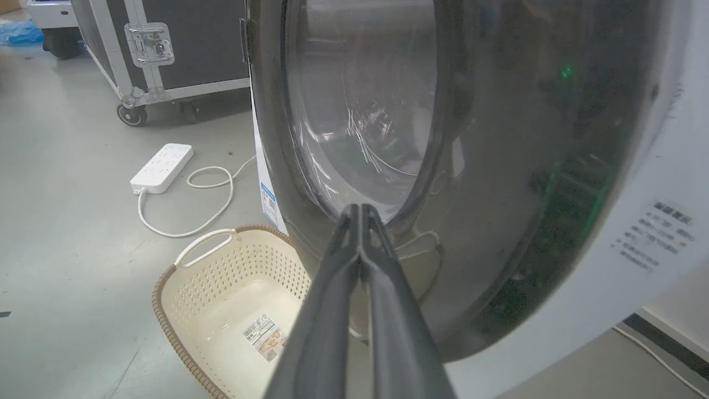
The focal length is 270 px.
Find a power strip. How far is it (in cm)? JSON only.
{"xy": [153, 179], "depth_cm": 80.5}
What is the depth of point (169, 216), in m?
0.741
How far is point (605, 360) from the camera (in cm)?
58.1
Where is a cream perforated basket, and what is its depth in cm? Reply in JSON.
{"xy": [230, 294], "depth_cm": 58.3}
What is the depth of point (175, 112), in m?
1.210
